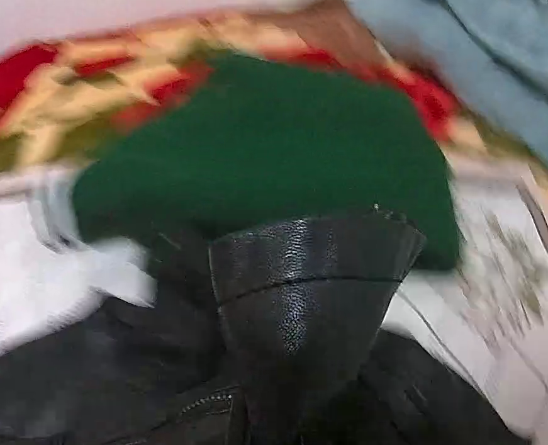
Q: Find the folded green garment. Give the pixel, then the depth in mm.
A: (274,153), 344 mm
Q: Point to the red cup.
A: There isn't a red cup in this view.
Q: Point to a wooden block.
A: The camera can't see the wooden block from here.
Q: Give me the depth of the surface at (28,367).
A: 250 mm
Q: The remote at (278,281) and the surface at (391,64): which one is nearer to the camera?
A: I can't tell, because I don't see any remote.
